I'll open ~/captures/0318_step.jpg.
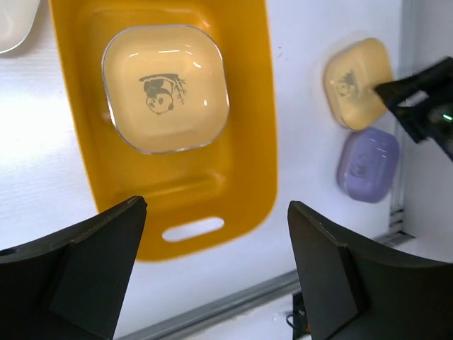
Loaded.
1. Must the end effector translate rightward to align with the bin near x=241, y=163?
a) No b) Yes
b) Yes
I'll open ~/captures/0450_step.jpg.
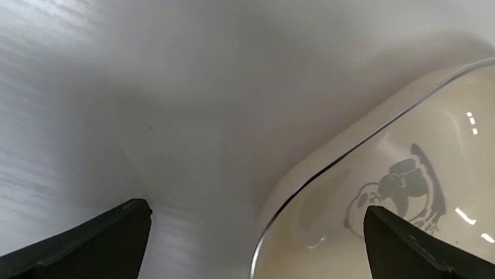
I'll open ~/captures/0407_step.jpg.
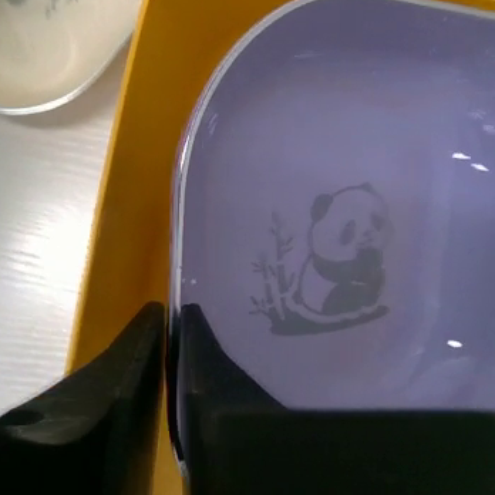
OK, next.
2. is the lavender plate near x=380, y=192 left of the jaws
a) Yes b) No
b) No
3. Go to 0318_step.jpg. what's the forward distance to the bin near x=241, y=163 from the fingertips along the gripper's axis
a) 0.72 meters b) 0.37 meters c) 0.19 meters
c) 0.19 meters
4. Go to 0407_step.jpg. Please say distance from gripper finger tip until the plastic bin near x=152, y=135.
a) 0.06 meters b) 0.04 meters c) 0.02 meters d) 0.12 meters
a) 0.06 meters
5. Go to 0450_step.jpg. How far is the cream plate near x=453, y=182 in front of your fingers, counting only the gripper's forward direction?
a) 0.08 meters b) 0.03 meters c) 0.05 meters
b) 0.03 meters
